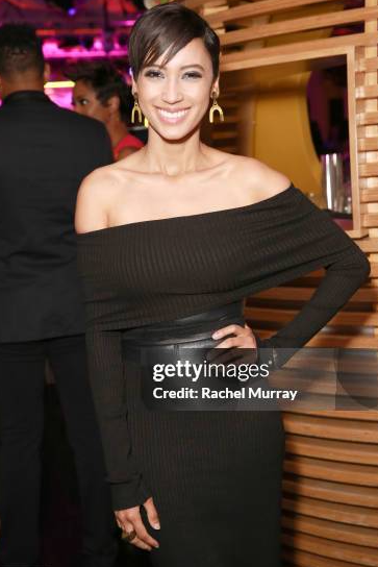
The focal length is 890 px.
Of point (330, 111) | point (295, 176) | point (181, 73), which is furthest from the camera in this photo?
point (330, 111)

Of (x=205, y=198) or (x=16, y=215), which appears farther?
(x=16, y=215)

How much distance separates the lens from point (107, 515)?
11.0 feet

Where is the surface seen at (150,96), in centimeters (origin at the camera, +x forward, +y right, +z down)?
(190, -8, -40)

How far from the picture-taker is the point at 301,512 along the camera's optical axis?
9.62ft

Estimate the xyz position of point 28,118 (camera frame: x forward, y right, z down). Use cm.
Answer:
(310, -56, -58)

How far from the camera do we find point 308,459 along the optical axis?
292cm

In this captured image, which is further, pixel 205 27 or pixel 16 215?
pixel 16 215

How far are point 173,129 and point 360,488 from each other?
146 centimetres

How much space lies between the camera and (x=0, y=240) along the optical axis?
123 inches

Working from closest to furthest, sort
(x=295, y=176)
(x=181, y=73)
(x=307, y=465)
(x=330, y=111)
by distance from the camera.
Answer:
(x=181, y=73) < (x=307, y=465) < (x=295, y=176) < (x=330, y=111)

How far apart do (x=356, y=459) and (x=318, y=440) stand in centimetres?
18

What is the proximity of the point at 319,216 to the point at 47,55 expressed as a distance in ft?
40.5

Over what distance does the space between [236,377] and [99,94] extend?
270 centimetres

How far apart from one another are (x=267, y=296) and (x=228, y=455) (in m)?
1.04

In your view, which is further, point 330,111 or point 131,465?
point 330,111

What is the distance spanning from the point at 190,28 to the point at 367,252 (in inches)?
42.4

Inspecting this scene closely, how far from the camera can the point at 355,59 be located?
8.59ft

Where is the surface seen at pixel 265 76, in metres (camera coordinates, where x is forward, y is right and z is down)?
(3.21, 0.28, -0.75)

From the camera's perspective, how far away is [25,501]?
3272 mm

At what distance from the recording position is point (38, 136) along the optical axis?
3.08 m

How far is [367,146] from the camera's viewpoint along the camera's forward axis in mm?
2645

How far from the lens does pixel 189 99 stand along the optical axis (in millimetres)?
1902
